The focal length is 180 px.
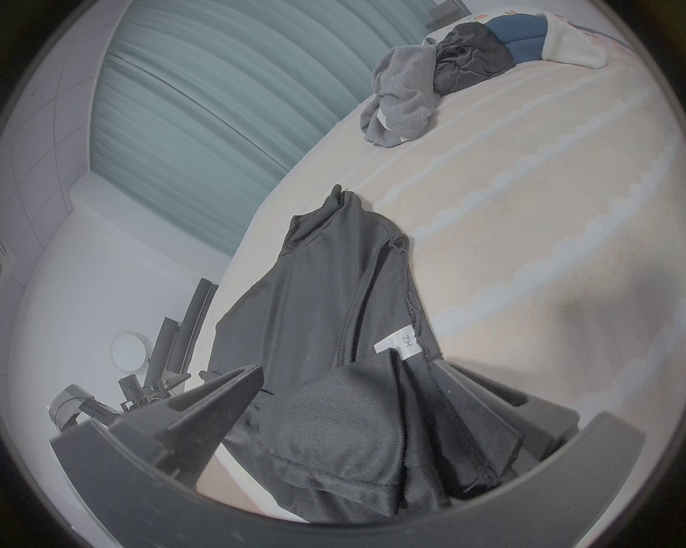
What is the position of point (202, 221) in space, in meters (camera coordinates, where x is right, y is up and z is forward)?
(-1.761, 0.665, 1.932)

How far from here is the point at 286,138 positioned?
1.24 m

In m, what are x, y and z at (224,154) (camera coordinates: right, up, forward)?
(-1.063, 1.072, 1.309)

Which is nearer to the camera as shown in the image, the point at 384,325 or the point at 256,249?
the point at 384,325

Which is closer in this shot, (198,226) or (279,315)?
(279,315)

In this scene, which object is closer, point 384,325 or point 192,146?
point 384,325

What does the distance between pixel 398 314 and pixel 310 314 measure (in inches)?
4.01

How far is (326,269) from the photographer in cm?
21.3

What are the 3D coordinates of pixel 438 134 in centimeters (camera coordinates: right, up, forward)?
(12.6, 18.3, 19.1)

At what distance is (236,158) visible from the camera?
1352 mm

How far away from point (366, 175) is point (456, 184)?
0.534 feet

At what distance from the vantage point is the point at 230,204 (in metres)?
1.76

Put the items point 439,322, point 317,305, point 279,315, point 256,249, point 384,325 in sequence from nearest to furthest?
point 439,322, point 384,325, point 317,305, point 279,315, point 256,249

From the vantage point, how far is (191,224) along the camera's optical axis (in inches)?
73.59

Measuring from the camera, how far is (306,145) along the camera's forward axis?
4.201 ft

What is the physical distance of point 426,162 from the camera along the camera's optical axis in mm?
183

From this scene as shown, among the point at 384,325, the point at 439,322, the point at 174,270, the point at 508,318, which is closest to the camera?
the point at 508,318

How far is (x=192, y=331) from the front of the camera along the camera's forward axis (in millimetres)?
1676

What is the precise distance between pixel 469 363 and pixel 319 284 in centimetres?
16.3

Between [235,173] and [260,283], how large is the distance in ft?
5.56

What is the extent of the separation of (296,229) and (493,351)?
0.33 m

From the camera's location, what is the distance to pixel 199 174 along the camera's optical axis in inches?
56.90

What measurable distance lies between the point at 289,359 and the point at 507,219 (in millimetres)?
230
